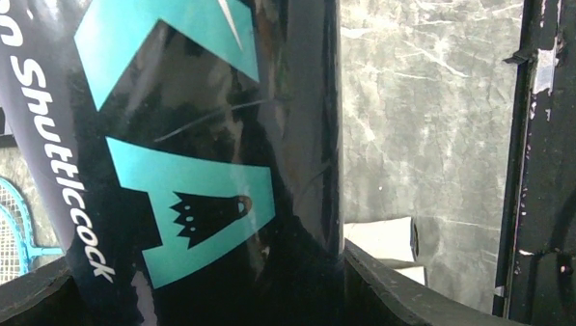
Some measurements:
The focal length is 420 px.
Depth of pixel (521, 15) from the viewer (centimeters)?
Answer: Around 30.6 cm.
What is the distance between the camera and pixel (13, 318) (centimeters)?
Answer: I'd estimate 6.9 cm.
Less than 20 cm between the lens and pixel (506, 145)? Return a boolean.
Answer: false
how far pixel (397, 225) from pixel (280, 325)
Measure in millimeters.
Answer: My estimate is 222 mm.
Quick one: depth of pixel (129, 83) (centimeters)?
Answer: 6.0 cm from the camera.
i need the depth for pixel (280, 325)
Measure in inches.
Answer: 3.3 in, roughly.
